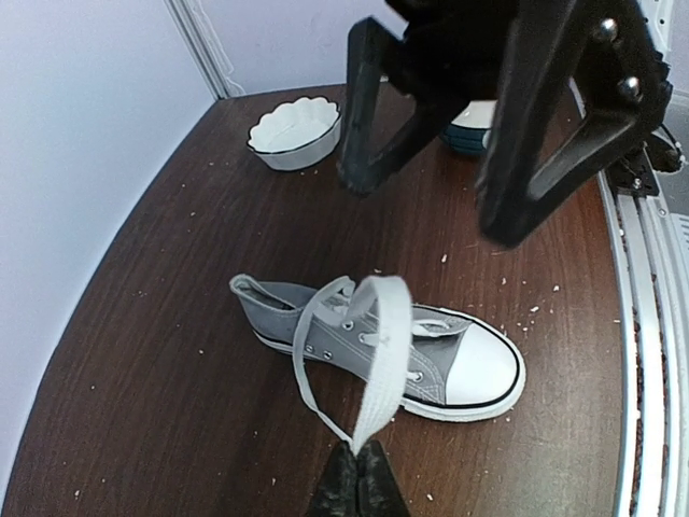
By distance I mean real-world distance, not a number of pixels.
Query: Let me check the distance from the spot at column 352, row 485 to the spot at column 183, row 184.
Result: Close to 58.0 cm.
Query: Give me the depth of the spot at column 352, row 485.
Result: 7.2 cm.
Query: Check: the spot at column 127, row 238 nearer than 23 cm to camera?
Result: Nope
